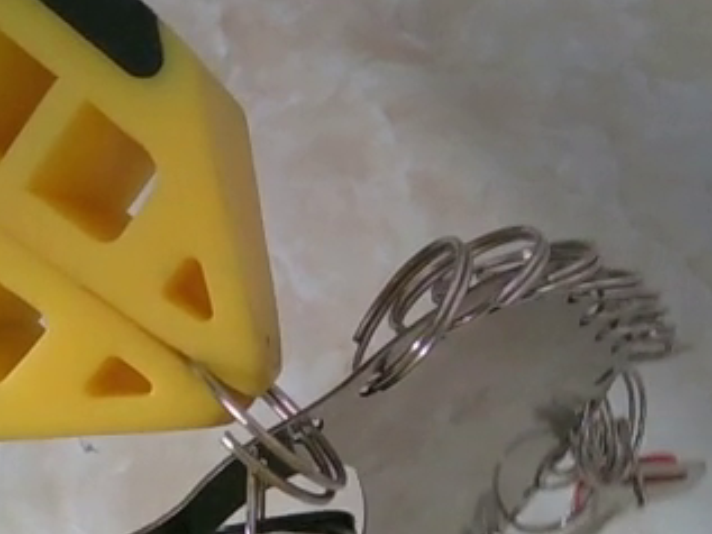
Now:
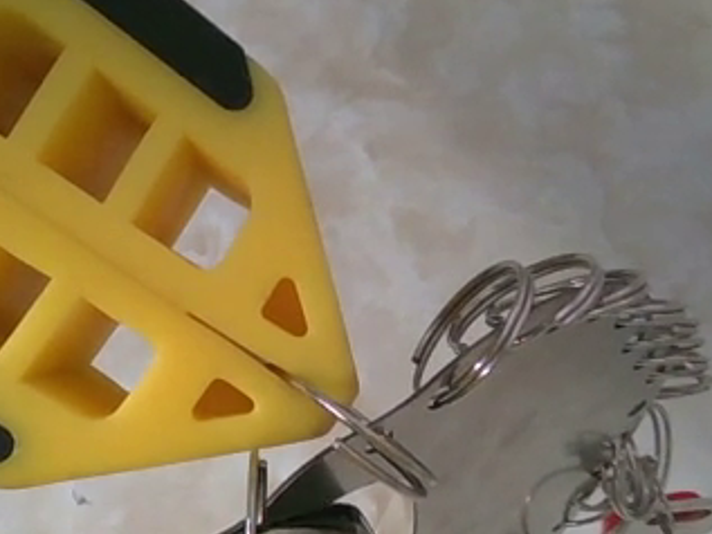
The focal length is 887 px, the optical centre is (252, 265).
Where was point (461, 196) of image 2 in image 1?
[478, 161]
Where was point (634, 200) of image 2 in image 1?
[652, 172]
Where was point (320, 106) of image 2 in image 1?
[339, 66]
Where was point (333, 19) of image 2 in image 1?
out of view
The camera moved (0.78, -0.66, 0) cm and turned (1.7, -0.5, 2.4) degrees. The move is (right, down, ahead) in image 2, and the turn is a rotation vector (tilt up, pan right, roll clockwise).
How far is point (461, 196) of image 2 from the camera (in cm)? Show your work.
In image 1: (478, 161)
Lens distortion: small
Corrected for the turn = (478, 161) rotated by (-1.7, 0.5, -2.4) degrees = (482, 178)
Shift in x = 482 - 461 = 21 px
Pixels from centre = 482 - 252 = 230 px
Depth = (focal length * move right - pixels from centre * move ahead) / shift = (887 * 0.78 - 230 * 0) / 21 = (691.86 - 0) / 21 = 691.86 / 21 = 32.9 cm
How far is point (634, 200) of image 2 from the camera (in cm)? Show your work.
In image 1: (652, 172)
Lens distortion: small
Corrected for the turn = (652, 172) rotated by (-1.7, 0.5, -2.4) degrees = (656, 181)
Shift in x = 656 - 634 = 22 px
Pixels from centre = 656 - 252 = 404 px
Depth = (focal length * move right - pixels from centre * move ahead) / shift = (887 * 0.78 - 404 * 0) / 22 = (691.86 - 0) / 22 = 691.86 / 22 = 31.4 cm
